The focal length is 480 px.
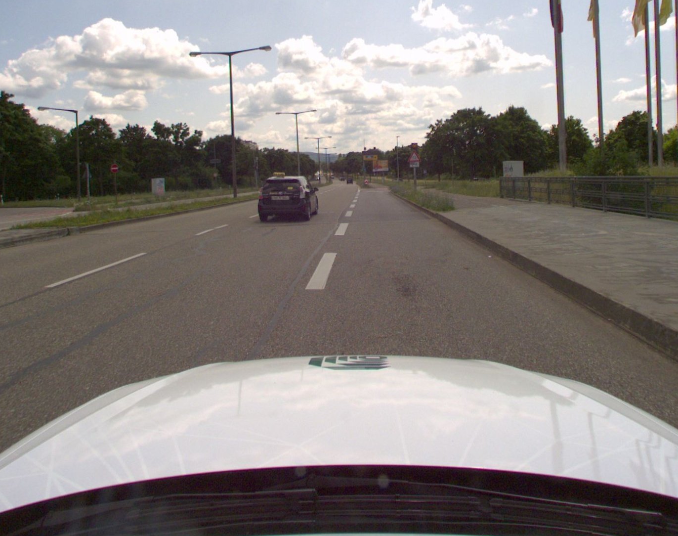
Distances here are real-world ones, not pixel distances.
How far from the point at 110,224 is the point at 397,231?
29.4ft

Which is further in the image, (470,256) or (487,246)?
(487,246)

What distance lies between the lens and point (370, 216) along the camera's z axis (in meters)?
18.1

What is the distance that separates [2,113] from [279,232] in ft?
179

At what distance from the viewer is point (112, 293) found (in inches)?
257

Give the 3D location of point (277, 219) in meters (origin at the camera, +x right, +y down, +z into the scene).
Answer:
(-2.18, -1.73, 17.12)

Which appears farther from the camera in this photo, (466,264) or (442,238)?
(442,238)

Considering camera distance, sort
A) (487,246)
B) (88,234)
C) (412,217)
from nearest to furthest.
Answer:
1. (487,246)
2. (88,234)
3. (412,217)

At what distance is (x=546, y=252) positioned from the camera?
801 cm

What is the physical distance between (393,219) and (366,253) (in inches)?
278

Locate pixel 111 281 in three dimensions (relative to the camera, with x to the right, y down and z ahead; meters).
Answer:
(-3.36, 0.16, 7.27)

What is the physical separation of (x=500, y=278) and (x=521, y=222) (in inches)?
226

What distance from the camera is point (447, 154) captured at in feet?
240

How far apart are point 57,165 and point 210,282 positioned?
74.1 metres

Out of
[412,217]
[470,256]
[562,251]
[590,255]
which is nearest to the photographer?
[590,255]

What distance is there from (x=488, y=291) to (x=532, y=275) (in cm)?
129

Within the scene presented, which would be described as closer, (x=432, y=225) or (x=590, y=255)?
(x=590, y=255)

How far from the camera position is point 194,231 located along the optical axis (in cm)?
1348

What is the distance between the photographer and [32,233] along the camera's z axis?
1176 cm

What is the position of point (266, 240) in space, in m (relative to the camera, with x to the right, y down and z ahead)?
(-1.73, -0.68, 11.44)

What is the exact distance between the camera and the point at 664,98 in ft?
99.1

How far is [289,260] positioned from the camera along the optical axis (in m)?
8.64

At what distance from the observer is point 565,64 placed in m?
36.7
